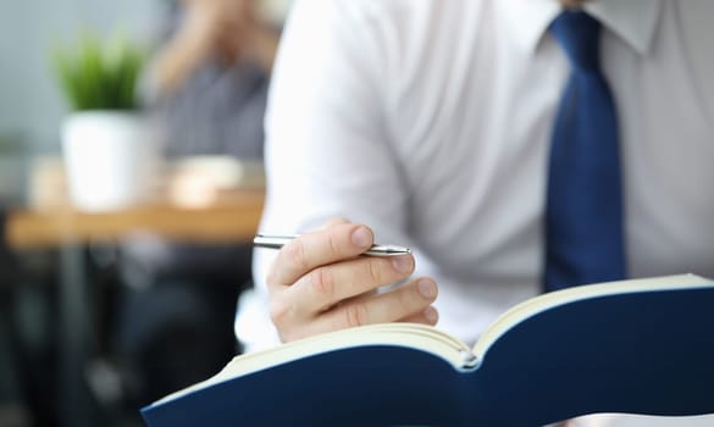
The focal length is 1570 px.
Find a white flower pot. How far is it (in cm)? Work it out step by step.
Pixel: (108, 159)
Edge pixels: (103, 111), (114, 209)
Size in pixels = √((114 - 103)² + (209 - 111)²) = 99 px
Physical size ≈ 12.3 cm
Depth = focal length × physical size / size in pixels = 1570 × 12.3 / 99 = 195.1 cm
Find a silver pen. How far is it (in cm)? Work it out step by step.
Pixel: (289, 237)
Edge pixels: (253, 239), (410, 253)
Size in pixels = √((410 - 253)² + (253 - 239)²) = 158 px
Physical size ≈ 11.7 cm
Depth = focal length × physical size / size in pixels = 1570 × 11.7 / 158 = 116.3 cm
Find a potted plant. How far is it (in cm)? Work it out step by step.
Pixel: (104, 123)
Edge pixels: (95, 35), (111, 209)
Size in pixels = √((111 - 95)² + (209 - 35)²) = 175 px
Physical size ≈ 22.0 cm
Depth = focal length × physical size / size in pixels = 1570 × 22.0 / 175 = 197.4 cm
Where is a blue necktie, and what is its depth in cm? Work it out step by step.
Pixel: (582, 167)
Edge pixels: (580, 11), (585, 282)
Size in pixels = √((585 - 580)² + (282 - 11)²) = 271 px
Physical size ≈ 23.3 cm
Depth = focal length × physical size / size in pixels = 1570 × 23.3 / 271 = 135.0 cm
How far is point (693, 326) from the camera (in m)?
1.05
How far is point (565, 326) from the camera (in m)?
1.05
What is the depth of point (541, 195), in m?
1.39
